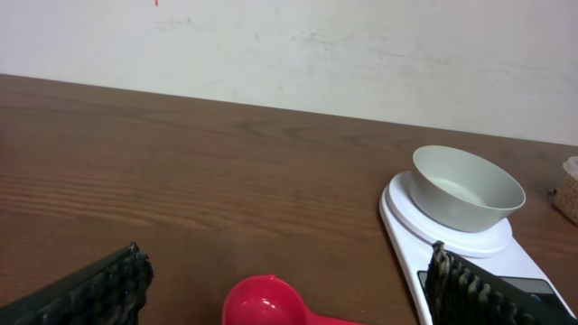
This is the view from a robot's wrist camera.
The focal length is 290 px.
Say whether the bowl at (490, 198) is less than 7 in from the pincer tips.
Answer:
Nope
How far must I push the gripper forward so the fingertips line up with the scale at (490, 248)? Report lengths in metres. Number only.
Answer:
0.162
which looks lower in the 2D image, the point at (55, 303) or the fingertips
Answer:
The point at (55, 303)
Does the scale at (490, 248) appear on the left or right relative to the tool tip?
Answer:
right
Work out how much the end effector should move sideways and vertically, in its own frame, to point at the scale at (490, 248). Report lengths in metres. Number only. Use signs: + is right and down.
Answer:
[0.208, 0.142]
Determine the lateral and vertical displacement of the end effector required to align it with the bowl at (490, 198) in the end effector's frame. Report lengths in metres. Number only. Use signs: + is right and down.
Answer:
[0.236, 0.117]
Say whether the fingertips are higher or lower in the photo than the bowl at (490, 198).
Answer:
Lower
